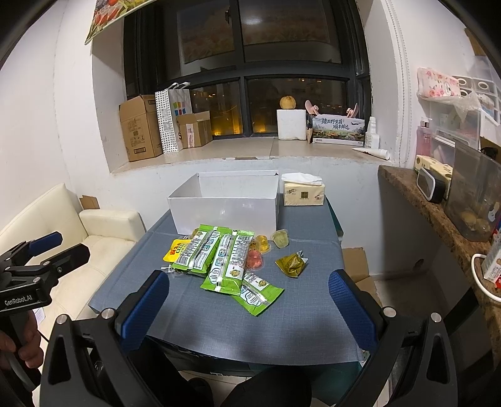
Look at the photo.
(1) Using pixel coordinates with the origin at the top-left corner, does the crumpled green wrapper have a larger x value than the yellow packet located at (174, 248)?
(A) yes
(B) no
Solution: A
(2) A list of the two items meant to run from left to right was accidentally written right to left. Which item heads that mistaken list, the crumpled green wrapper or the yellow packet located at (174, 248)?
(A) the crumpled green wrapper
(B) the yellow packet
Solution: A
